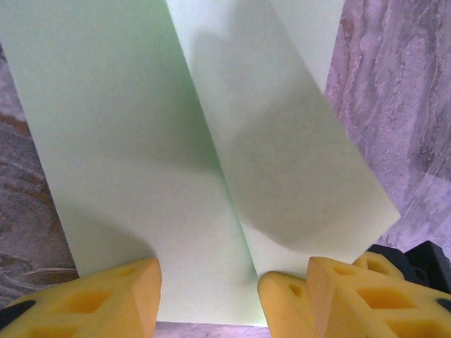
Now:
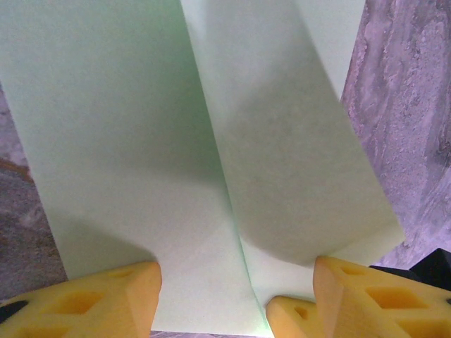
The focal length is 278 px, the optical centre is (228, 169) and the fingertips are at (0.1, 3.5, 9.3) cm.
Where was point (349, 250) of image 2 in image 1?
[343, 234]
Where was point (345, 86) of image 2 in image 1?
[343, 90]
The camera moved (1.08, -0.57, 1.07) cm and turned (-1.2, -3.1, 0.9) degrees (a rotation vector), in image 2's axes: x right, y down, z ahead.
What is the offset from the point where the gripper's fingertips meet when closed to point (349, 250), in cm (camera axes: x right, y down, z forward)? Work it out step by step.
Same point in image 1: (343, 234)
Lens distortion: small
Corrected for the turn = (343, 234) rotated by (1.2, 3.1, -0.9) degrees = (361, 227)
Parallax in y = 227 - 250 = -23 px
Pixels from centre = 227 - 169 = 58 px
Depth = (focal length * move down - pixels from centre * move ahead) / parallax = (278 * (-0.57) - 58 * 1.07) / (-23) = (-158.46 - 62.06) / (-23) = -220.52 / (-23) = 9.6 cm
Right of the camera = (x - centre x) * depth / focal length = (349 - 228) * 9.6 / 278 = 4.2 cm
Down from the camera = (y - centre y) * depth / focal length = (250 - 169) * 9.6 / 278 = 2.8 cm
Offset = (right, down, depth) - fingertips = (4.2, 2.8, 9.6) - (0.1, 3.5, 9.3) = (4.1, -0.7, 0.3) cm
Is that point where the fingertips would close? maybe
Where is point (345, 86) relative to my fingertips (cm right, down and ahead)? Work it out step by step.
Same point in image 1: (343, 90)
Lens distortion: small
Corrected for the turn = (343, 90) rotated by (1.2, 3.1, -0.9) degrees = (360, 80)
Parallax in x = 360 - 345 = 15 px
Pixels from centre = 360 - 228 = 132 px
Depth = (focal length * move right - pixels from centre * move ahead) / parallax = (278 * 1.08 - 132 * 1.07) / 15 = (300.24 - 141.24) / 15 = 159 / 15 = 10.6 cm
Right of the camera = (x - centre x) * depth / focal length = (345 - 228) * 10.6 / 278 = 4.5 cm
Down from the camera = (y - centre y) * depth / focal length = (86 - 169) * 10.6 / 278 = -3.2 cm
Offset = (right, down, depth) - fingertips = (4.5, -3.2, 10.6) - (0.1, 3.5, 9.3) = (4.4, -6.7, 1.3) cm
Is that point where the fingertips would close? no
